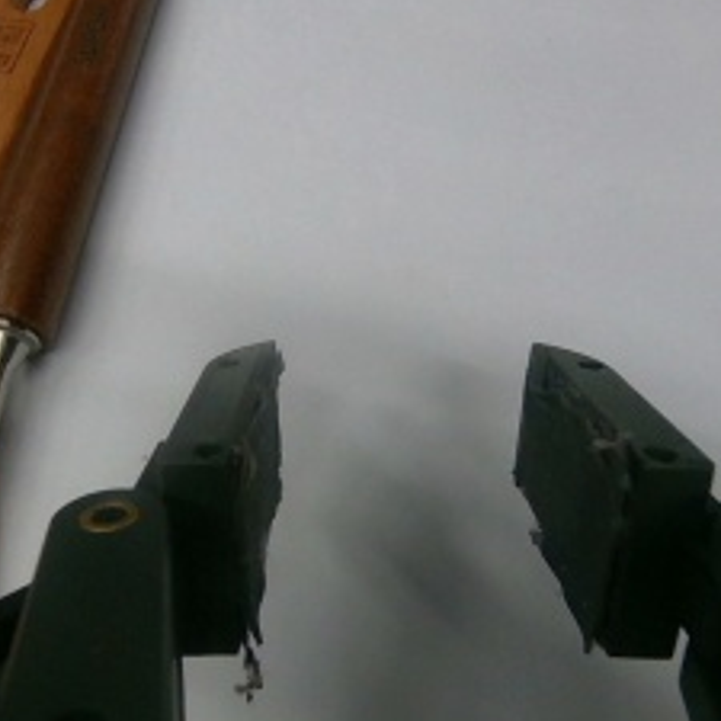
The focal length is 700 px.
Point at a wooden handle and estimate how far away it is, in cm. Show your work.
Position in the image: (24, 257)
Edges: (22, 144), (104, 169)
Size in the image = √((104 − 22)² + (169 − 144)²) = 86 px
Real size ≈ 1.7 cm
Distance from the camera = focal length × real size / size in the image = 700 × 1.7 / 86 = 13.8 cm
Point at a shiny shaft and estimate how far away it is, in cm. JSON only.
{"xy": [4, 344], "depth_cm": 13.1}
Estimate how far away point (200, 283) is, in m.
0.151
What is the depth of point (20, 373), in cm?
14.2
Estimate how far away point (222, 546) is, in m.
0.073
